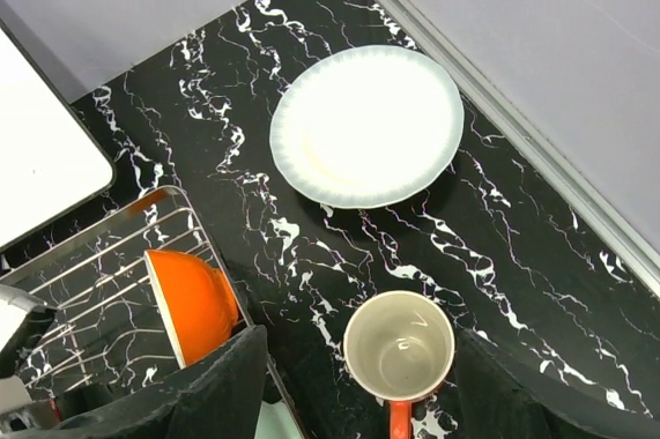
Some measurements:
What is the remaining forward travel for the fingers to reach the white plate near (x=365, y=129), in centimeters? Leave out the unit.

37.7

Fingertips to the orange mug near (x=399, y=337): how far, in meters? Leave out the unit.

0.232

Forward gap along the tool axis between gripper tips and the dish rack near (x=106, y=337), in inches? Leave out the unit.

7.4

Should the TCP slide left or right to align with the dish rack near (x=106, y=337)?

left

